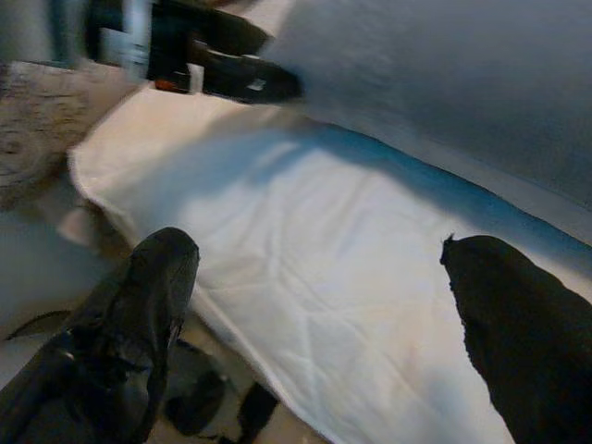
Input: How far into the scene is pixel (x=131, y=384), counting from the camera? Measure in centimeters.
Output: About 6.2 centimeters.
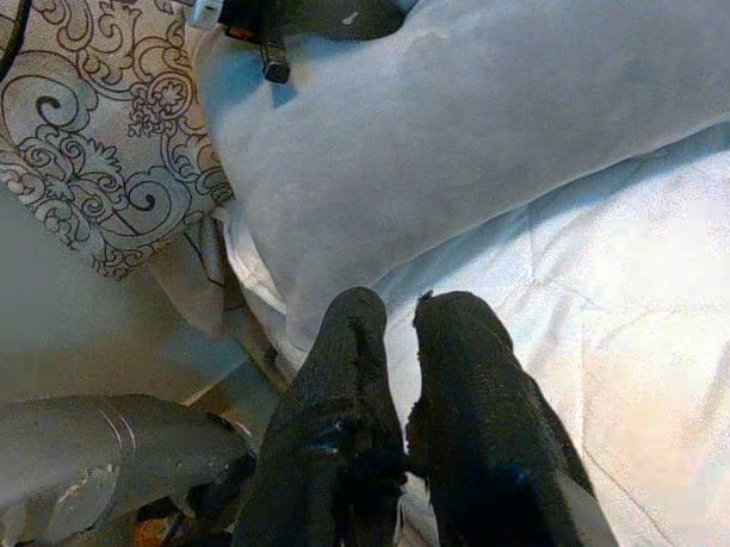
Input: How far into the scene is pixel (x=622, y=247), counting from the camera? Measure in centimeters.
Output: About 27.7 centimeters.
